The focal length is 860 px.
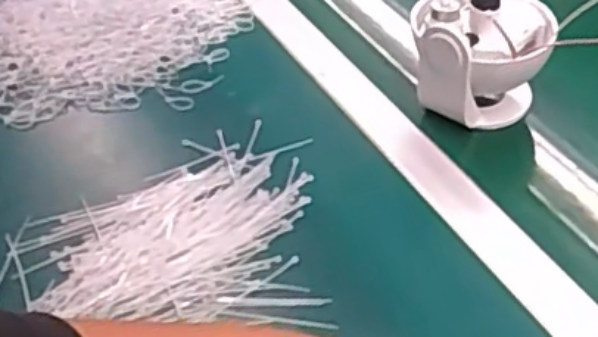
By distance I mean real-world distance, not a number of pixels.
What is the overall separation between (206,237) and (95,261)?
0.076m

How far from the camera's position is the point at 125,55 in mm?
777

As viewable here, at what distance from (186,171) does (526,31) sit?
0.294m

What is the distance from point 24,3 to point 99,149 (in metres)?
0.224

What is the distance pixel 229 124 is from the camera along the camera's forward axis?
718 mm

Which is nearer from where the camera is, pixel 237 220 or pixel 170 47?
pixel 237 220

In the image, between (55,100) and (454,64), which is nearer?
(454,64)

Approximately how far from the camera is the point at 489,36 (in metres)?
0.683

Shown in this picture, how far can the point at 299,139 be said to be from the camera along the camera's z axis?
0.693m

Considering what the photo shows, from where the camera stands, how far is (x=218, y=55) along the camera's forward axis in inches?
31.10

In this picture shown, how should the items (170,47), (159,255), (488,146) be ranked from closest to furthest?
(159,255)
(488,146)
(170,47)

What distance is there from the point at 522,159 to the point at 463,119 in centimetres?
6.8

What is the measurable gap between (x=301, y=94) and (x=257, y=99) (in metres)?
0.038

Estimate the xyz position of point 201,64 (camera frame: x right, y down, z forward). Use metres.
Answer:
(-0.087, -0.094, 0.778)

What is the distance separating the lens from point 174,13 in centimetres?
82.7

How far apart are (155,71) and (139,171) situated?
12.6 cm

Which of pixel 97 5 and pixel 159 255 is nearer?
pixel 159 255

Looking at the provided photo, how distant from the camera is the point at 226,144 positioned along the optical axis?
701 mm

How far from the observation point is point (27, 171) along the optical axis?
0.692 meters

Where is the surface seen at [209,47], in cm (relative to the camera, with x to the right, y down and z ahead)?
(-8.2, -11.2, 79.8)

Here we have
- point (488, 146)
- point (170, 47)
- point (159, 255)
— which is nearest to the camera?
point (159, 255)

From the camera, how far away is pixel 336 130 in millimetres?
713

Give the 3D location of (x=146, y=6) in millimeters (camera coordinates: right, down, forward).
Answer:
(-145, -155, 827)
